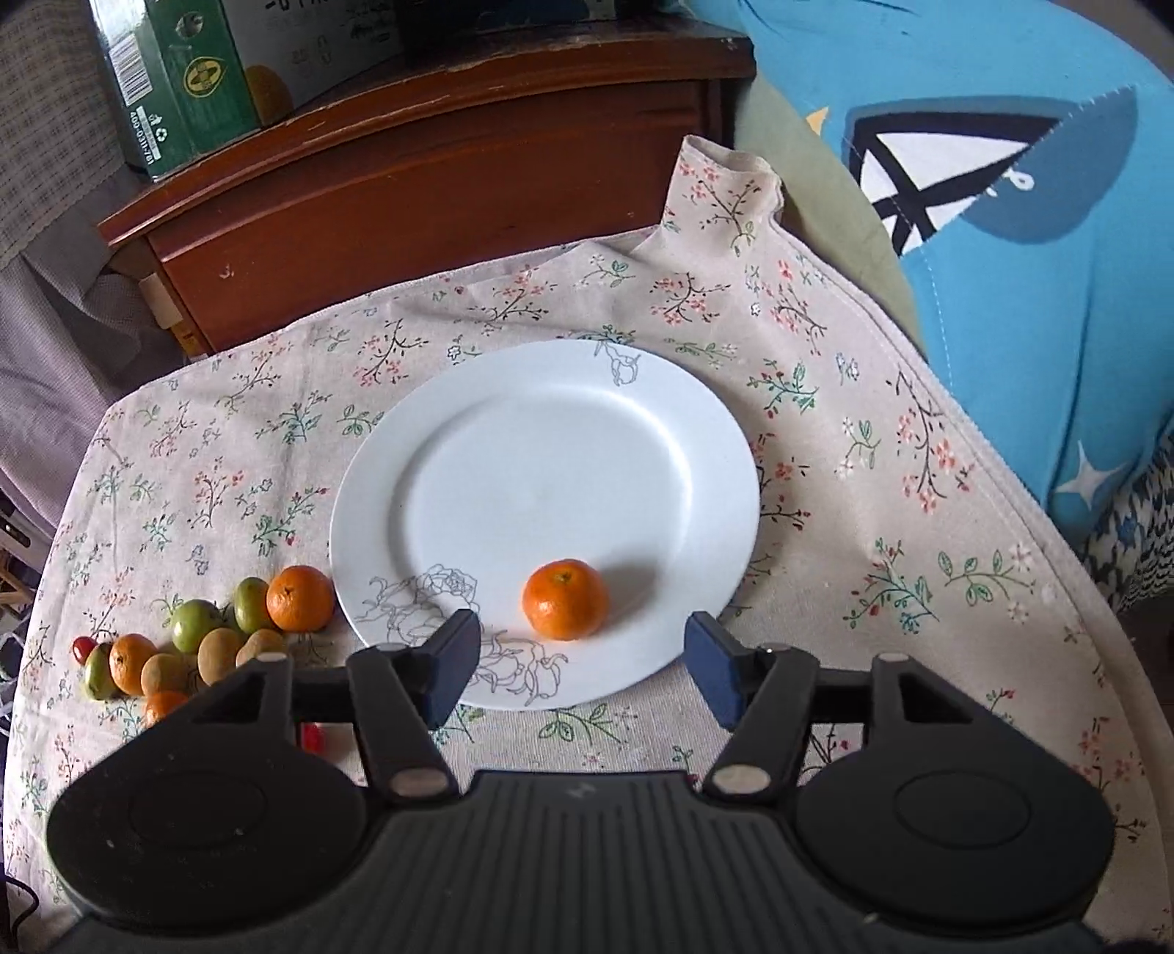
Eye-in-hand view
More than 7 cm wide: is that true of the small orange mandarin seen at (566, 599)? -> Nope
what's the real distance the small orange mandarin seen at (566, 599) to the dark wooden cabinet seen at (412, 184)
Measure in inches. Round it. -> Straight line: 12 in.
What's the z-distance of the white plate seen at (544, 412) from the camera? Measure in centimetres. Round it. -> 29 cm from the camera.
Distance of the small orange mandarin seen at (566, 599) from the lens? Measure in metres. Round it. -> Maybe 0.20 m.
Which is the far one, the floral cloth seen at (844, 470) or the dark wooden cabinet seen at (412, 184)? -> It would be the dark wooden cabinet.
